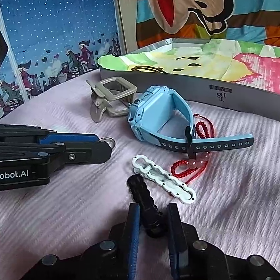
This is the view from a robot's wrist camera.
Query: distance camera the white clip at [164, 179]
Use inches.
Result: 5.5 in or so.
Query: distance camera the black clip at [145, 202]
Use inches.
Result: 4.8 in or so.
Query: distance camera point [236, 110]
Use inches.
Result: 7.0 in or so.
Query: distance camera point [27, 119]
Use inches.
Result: 8.8 in or so.
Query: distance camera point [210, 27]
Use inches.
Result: 43.7 in or so.
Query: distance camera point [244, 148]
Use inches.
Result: 5.4 in or so.
